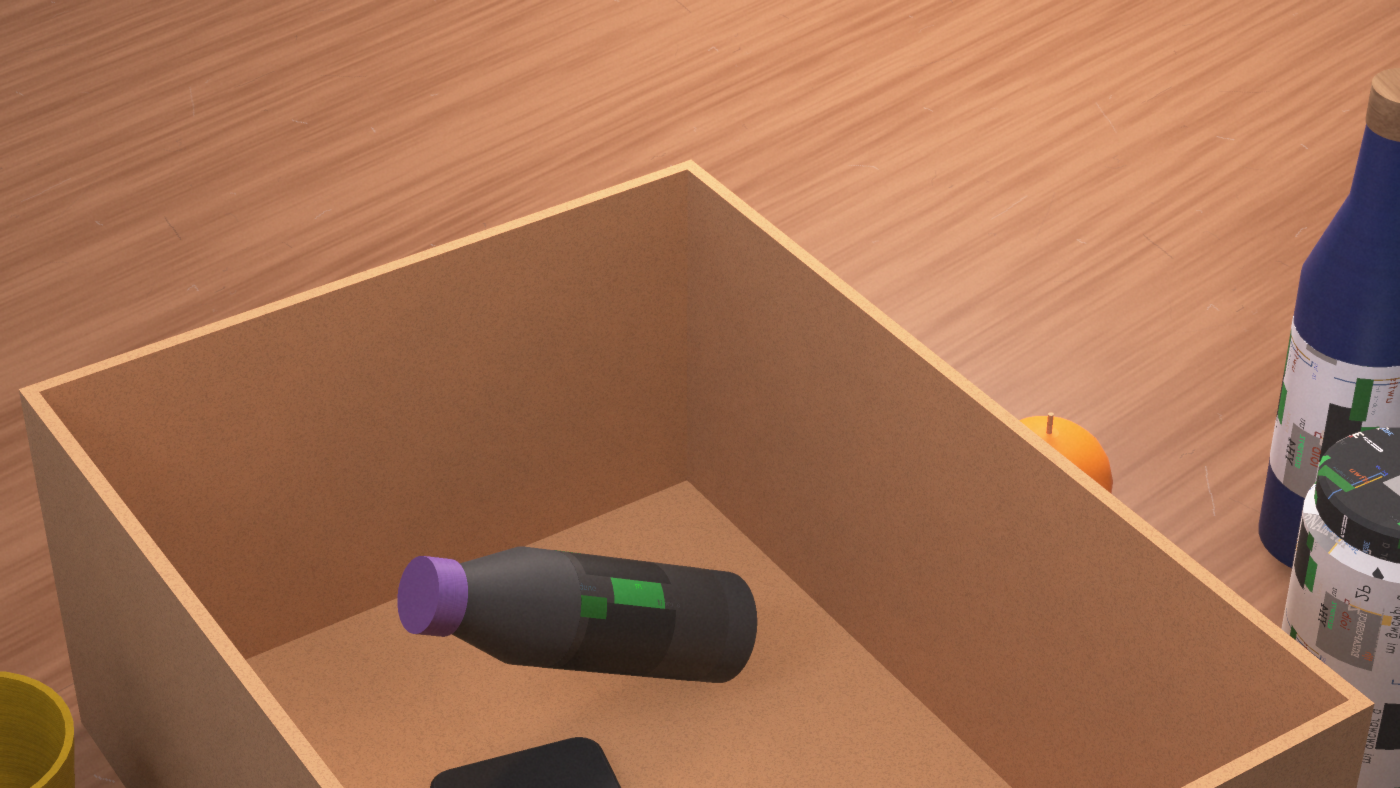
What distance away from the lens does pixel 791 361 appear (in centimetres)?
108.2

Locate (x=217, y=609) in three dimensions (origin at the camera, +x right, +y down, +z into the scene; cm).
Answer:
(-19.9, 8.9, 108.0)

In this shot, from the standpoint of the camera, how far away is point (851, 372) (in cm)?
104.3

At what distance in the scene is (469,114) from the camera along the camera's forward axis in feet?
4.83

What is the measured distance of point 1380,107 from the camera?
3.398ft

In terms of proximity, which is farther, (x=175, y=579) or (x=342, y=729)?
(x=342, y=729)

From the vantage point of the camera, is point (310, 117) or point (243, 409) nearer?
point (243, 409)

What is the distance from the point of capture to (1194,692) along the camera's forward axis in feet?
3.00

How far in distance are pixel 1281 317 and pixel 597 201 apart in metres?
0.41

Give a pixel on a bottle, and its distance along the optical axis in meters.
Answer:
[586,612], 1.020 meters

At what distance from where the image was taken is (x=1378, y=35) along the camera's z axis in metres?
1.55

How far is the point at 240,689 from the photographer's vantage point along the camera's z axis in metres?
0.85

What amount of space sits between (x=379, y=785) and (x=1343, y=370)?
43.1 centimetres

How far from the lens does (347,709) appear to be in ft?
3.54

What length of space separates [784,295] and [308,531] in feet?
0.72

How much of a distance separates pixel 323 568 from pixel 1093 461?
1.100 ft

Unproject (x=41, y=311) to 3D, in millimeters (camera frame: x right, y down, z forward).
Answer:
(-331, -41, 1315)

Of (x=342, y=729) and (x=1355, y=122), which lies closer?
(x=342, y=729)
